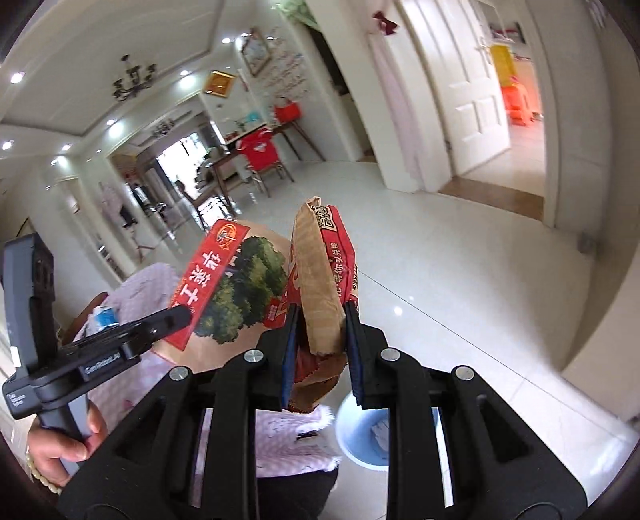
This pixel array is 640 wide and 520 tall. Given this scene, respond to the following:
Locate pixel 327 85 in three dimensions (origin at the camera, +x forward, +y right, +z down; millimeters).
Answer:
(2239, 72, -1710)

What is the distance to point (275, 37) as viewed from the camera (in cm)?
211.0

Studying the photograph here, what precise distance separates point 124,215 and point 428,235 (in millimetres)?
4438

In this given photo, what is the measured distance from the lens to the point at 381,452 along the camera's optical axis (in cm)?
52.4

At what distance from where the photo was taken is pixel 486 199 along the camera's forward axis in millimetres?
1248

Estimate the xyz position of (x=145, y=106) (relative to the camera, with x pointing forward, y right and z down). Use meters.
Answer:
(2.973, -3.051, -2.435)

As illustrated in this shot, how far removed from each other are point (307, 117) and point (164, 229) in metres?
3.469

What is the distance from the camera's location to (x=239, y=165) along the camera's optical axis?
13.432ft

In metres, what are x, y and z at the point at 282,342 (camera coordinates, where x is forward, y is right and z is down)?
(0.085, -0.014, 0.035)

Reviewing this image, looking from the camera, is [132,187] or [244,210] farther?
[132,187]

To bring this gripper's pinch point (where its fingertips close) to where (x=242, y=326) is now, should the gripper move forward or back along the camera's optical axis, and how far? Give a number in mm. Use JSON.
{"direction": "forward", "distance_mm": 37}

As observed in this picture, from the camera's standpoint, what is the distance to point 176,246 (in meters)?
3.181

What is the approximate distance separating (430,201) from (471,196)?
28.6 cm

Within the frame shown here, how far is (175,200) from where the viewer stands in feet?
14.895

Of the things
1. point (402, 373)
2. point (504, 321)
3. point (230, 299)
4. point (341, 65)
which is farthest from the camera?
point (341, 65)

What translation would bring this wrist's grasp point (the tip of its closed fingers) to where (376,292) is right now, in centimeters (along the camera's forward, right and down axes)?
(96.9, 25.4, 17.5)

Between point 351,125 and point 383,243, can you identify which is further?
point 351,125

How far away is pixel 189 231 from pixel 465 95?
3.822 m

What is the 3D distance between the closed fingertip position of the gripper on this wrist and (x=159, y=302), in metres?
0.300

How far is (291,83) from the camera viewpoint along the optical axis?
2554 millimetres

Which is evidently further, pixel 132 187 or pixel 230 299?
pixel 132 187

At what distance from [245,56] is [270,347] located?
4.267 metres

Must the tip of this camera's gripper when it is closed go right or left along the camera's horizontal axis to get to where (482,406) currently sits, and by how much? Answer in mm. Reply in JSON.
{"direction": "right", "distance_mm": 46}

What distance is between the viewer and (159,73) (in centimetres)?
253.1

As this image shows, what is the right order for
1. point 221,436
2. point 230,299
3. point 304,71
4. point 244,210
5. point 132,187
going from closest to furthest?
point 221,436 < point 230,299 < point 304,71 < point 244,210 < point 132,187

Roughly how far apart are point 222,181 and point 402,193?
212.1 centimetres

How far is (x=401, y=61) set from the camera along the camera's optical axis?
107.1 cm
